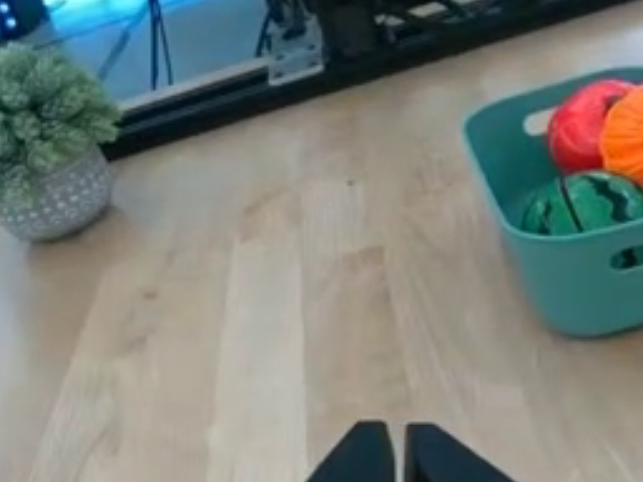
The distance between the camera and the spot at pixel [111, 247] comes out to 59 cm.
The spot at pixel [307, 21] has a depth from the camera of 78 cm.
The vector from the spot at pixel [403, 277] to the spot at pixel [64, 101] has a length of 29 cm.
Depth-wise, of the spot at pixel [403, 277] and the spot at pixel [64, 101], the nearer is the spot at pixel [403, 277].
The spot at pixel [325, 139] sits 64 cm from the camera.
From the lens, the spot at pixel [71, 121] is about 59 cm away.
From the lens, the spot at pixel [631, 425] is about 30 cm away.
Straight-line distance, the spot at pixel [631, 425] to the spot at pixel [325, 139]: 39 cm.
